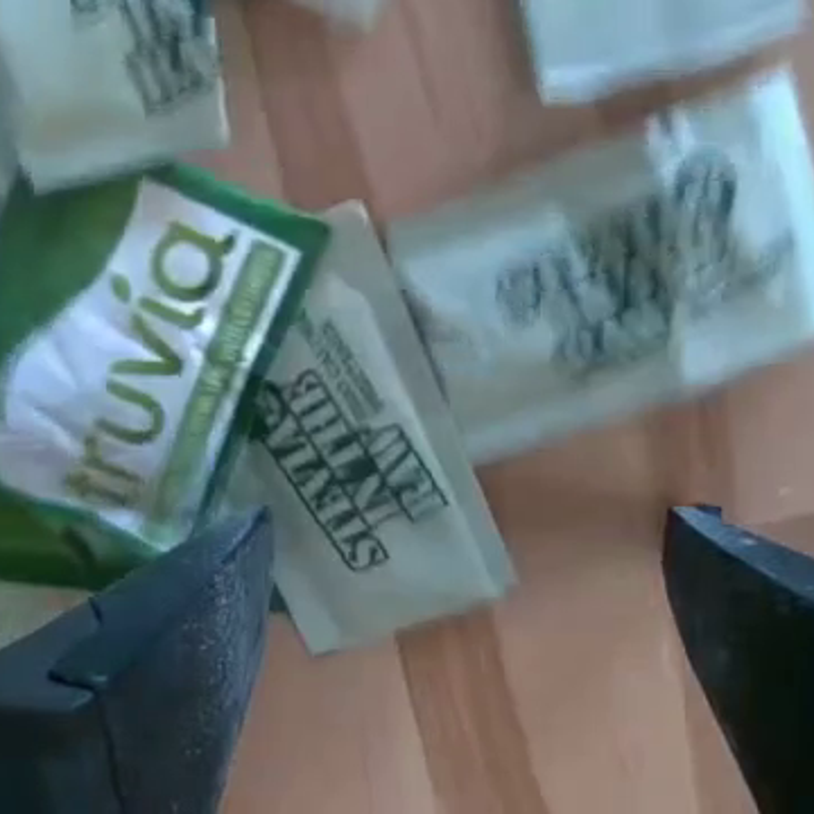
(1) Which side of the gripper, from the camera's view, would a correct description put the pale packet at (x=107, y=59) on, left or right?
A) right
B) left
Solution: B)
(2) In the image, which direction should the white packet at (x=625, y=279) be nudged to increase its distance from the green packet marked truvia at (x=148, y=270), right or left?
A) left
B) right
Solution: B)
(3) Which direction should a lid resting on the white packet at (x=625, y=279) be shifted in the image to cover the green packet marked truvia instead, left or right?
A) right
B) left
Solution: B)
(4) As a diptych made by cutting this image in two, which panel shows the pale packet at (x=107, y=59), right or left?
A) right
B) left
Solution: B)
(5) If you read the image row by row starting at the top edge, which of the pale packet at (x=107, y=59) or the white packet at (x=625, y=279) comes up first?
A) the pale packet
B) the white packet
Solution: A)
